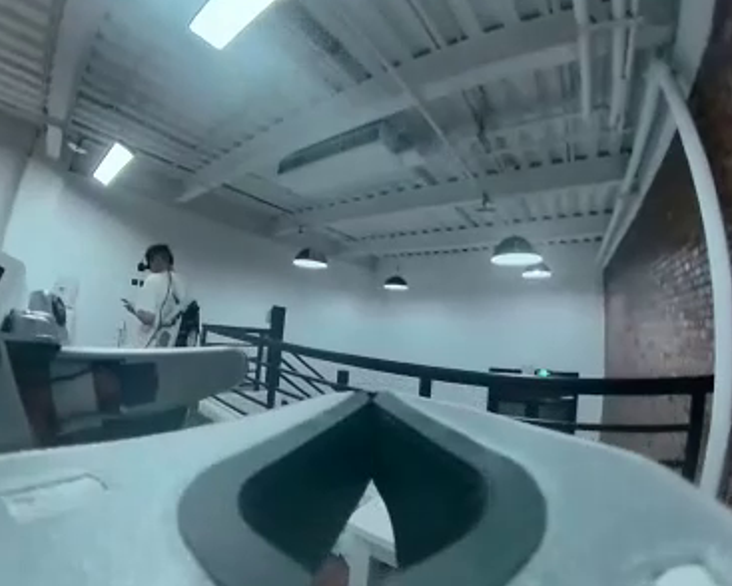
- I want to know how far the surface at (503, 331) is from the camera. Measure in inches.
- 224.6 in from the camera.
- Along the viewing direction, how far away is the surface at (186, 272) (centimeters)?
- The depth is 427.4 cm.
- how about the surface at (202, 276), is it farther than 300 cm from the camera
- yes
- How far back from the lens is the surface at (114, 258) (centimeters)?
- That's 345.3 cm.
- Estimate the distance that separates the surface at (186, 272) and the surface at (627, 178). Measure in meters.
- About 5.603 m, straight-line.
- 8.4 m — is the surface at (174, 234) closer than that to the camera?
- yes
